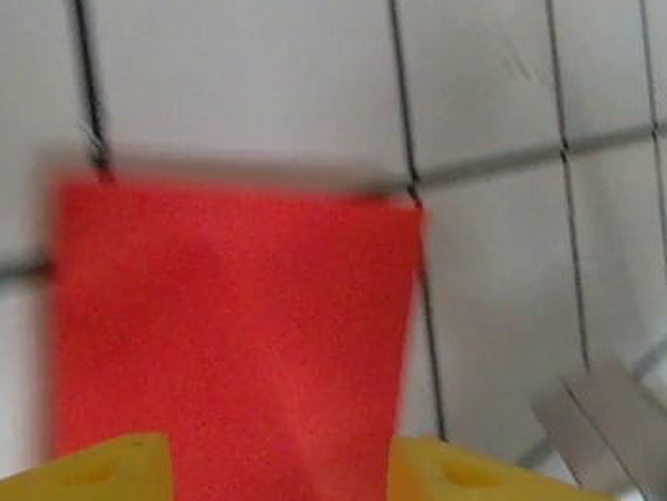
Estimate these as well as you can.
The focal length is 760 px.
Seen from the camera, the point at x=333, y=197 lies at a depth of 0.186 m.
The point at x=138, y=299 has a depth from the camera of 0.143 m.
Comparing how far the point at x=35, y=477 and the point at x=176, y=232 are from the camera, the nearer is the point at x=35, y=477.
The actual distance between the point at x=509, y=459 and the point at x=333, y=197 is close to 0.120 m.
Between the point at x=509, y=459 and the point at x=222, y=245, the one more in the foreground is the point at x=222, y=245.
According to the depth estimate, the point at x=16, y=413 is 0.126 m from the camera.
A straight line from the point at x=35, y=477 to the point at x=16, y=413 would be 0.053 m long.
